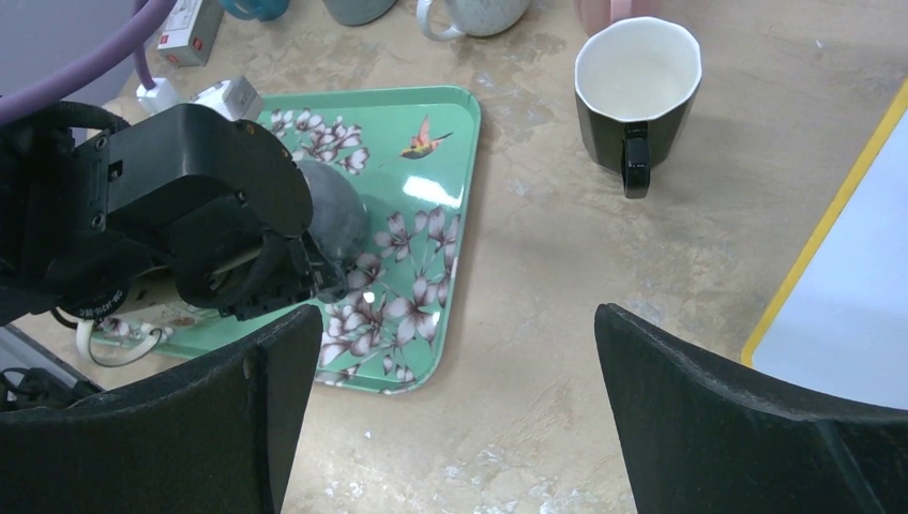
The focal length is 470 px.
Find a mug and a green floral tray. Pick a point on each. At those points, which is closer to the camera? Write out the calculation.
Mug: pixel (638, 69), depth ≈ 32.2 cm
Green floral tray: pixel (395, 136), depth ≈ 49.0 cm
Comparison: 32.2 < 49.0
Closer: mug
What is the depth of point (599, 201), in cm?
41.0
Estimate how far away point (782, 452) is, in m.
0.062
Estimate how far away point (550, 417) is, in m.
0.369
